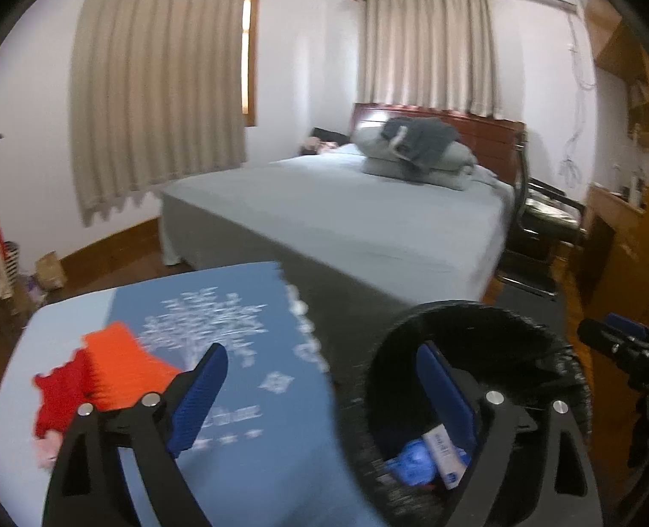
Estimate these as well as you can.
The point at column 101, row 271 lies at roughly 1.418 m from the camera.
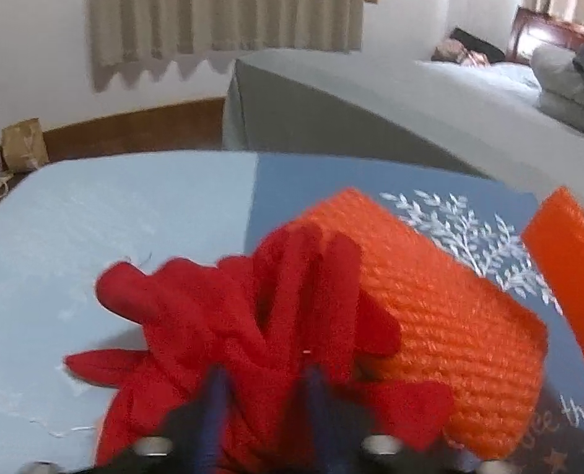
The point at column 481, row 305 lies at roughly 0.157 m from the camera.
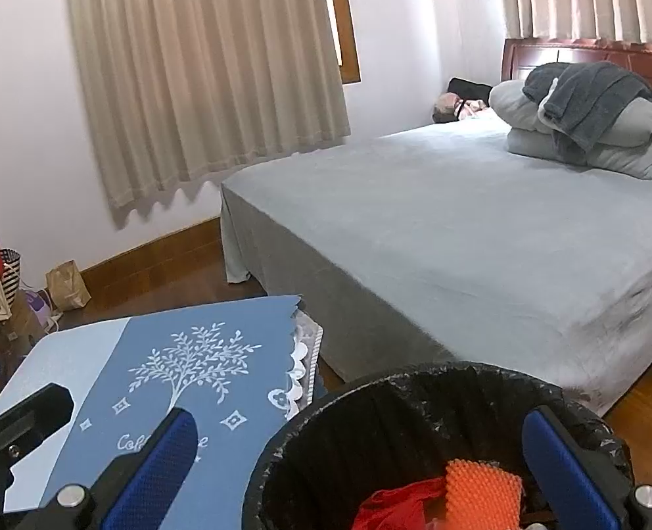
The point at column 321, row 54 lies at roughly 2.246 m from the camera.
